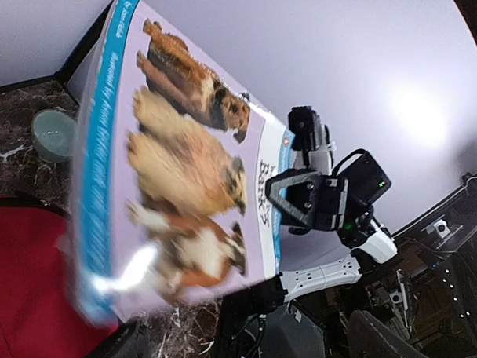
### Sideways move to line up with the spot at (173, 172), please. Give it in mm. Just the number. Positive means right.
-44

### What is the forward (approach-axis) distance from the jaw tips to the spot at (173, 172) (mm)? Just the number.
81

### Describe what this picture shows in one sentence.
A book with three dogs on its cover is held up near a black and white robot arm, with a pale wall behind, a dark marbled surface and something red at the lower left.

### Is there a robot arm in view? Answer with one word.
Yes

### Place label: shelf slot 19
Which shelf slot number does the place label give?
Slot 19

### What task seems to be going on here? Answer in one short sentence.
A robot seems to be handling a picture book.

